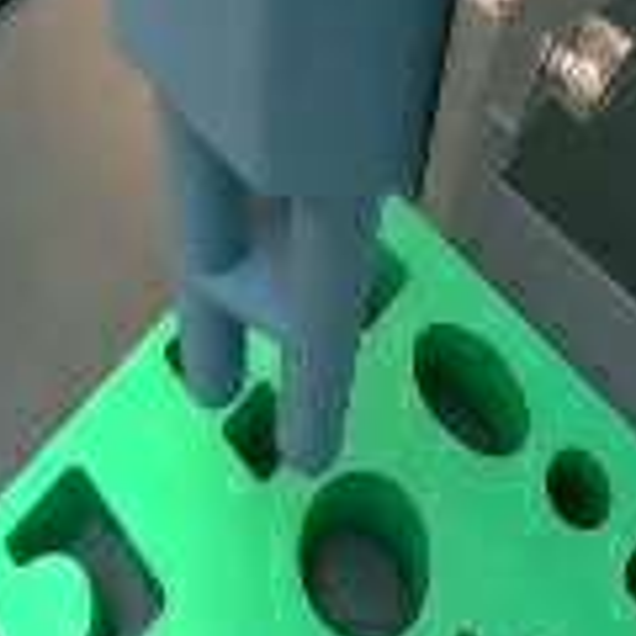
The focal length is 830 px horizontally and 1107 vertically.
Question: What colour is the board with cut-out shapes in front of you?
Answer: The board is bright green.

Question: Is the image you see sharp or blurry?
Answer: It is rather blurry and low in resolution.

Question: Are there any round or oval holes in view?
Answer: Yes, there are several round or oval holes in view.

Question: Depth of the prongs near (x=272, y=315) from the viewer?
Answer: 20.4 centimeters

